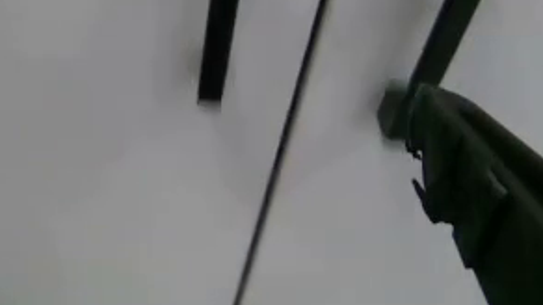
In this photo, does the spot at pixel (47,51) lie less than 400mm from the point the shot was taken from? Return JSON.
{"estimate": true}

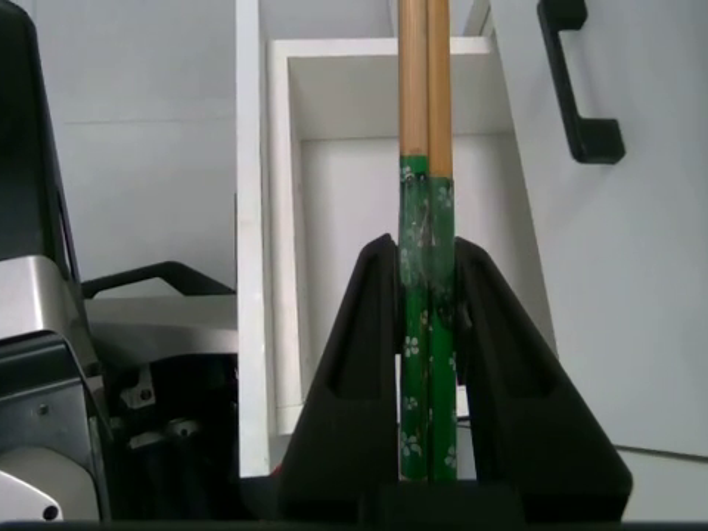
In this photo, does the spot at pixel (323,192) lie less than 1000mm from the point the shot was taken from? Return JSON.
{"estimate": true}

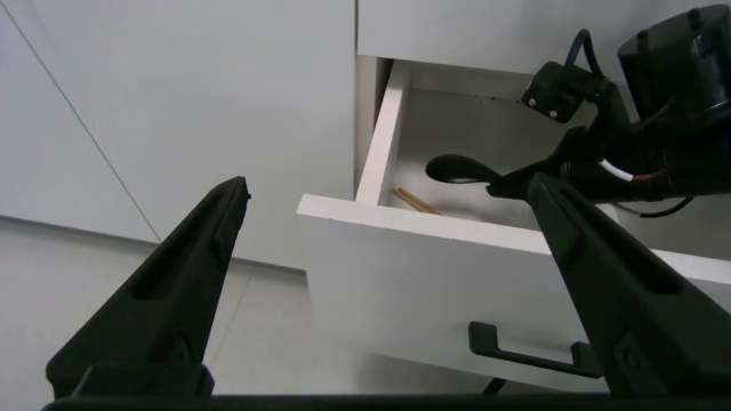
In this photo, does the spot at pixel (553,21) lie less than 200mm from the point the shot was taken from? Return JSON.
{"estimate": false}

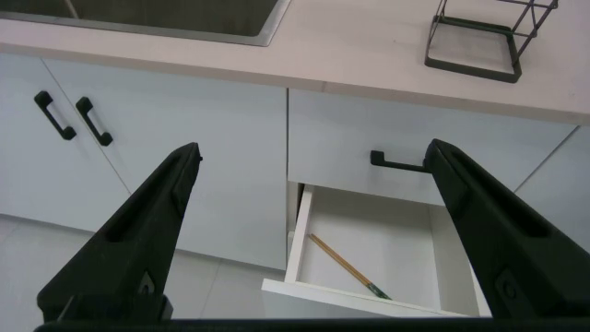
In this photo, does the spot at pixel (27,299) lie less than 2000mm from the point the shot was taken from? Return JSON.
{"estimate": true}

